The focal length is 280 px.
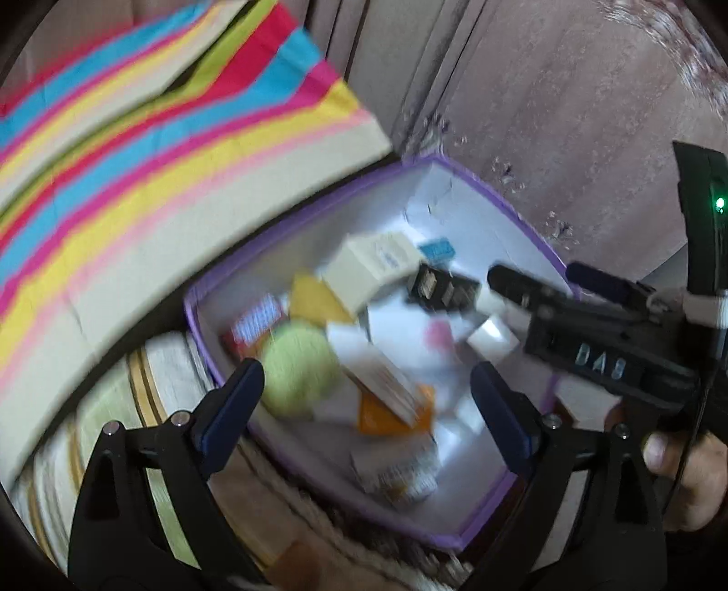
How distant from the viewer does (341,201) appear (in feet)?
0.734

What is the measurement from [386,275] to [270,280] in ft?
0.322

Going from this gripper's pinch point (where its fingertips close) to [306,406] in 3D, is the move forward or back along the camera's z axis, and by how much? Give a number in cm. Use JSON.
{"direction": "forward", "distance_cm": 6.7}

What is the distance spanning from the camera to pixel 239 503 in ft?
0.291

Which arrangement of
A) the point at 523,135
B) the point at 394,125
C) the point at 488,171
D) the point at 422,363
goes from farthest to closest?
the point at 394,125
the point at 488,171
the point at 523,135
the point at 422,363

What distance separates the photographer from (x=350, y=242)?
23.9cm

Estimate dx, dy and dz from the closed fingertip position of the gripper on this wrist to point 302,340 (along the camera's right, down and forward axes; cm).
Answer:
(-5.4, 1.2, 9.5)

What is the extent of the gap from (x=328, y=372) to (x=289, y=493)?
110 millimetres

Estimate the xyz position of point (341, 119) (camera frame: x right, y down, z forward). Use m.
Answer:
(-0.034, -0.210, 0.311)

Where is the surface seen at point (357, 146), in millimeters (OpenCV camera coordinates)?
(-12, -153, 285)

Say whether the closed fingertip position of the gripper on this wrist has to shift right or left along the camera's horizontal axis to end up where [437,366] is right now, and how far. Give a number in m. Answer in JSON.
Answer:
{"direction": "right", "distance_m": 0.067}

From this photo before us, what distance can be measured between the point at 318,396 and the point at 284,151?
23.3 centimetres

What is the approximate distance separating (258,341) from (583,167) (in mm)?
882

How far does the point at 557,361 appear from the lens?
0.313ft

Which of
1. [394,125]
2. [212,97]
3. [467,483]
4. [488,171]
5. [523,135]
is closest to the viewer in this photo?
[467,483]

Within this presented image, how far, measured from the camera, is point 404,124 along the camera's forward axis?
89.3cm

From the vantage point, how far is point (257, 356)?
21.2cm

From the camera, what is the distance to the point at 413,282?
0.277 metres

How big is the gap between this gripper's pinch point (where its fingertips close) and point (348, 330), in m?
0.116

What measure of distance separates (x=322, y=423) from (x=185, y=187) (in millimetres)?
241

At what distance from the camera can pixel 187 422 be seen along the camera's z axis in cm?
6.6

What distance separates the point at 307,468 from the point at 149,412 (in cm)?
9.6

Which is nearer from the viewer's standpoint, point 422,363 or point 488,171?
point 422,363

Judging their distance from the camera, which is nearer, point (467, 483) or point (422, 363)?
point (467, 483)

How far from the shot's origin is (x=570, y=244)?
2.361 feet

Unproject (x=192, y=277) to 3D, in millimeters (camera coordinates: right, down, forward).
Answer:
(-120, -5, 166)
